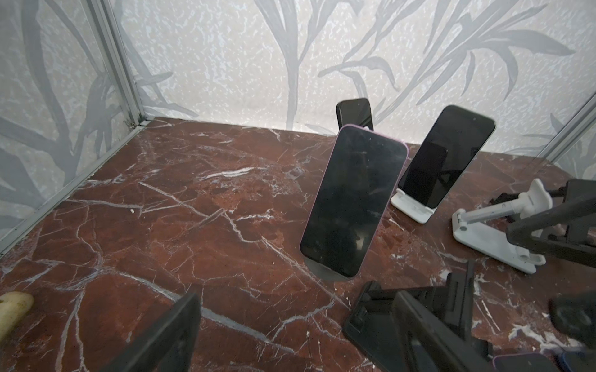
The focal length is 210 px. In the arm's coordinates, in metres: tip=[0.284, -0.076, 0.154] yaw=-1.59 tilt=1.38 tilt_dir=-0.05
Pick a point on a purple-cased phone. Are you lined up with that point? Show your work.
Purple-cased phone: at (351, 200)
Spot straight below the gripper: below the picture
Gap right in the picture ≈ 0.065 m
Gap up in the picture ≈ 0.120 m
Picture right, in the arm's axes = (cos(yaw), sin(yaw)) = (cos(-1.59), sin(-1.59)) = (-0.019, -1.000)
Picture up, in the arm's axes = (-sin(yaw), cos(yaw)) = (1.000, -0.019)
Move = gap right × picture right + gap up × picture up = 0.065 × (-0.019, -1.000) + 0.120 × (1.000, -0.019) = (0.119, -0.067) m
Target = tip + move = (0.284, -0.076) + (0.119, -0.067) = (0.403, -0.143) m
Length of the move = √(0.119² + (-0.067)²) = 0.137 m
Lined up (within 0.02 m)? 0.137 ≥ 0.02, so no
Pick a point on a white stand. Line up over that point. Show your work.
White stand: at (413, 205)
Spot straight below the gripper: below the picture
Gap right in the picture ≈ 0.227 m
Gap up in the picture ≈ 0.225 m
Picture right, in the arm's axes = (cos(yaw), sin(yaw)) = (cos(-1.59), sin(-1.59)) = (-0.019, -1.000)
Picture up, in the arm's axes = (-sin(yaw), cos(yaw)) = (1.000, -0.019)
Move = gap right × picture right + gap up × picture up = 0.227 × (-0.019, -1.000) + 0.225 × (1.000, -0.019) = (0.221, -0.231) m
Target = tip + move = (0.284, -0.076) + (0.221, -0.231) = (0.505, -0.307) m
Length of the move = √(0.221² + (-0.231)²) = 0.320 m
Lined up to begin with (within 0.02 m)? 0.320 ≥ 0.02, so no
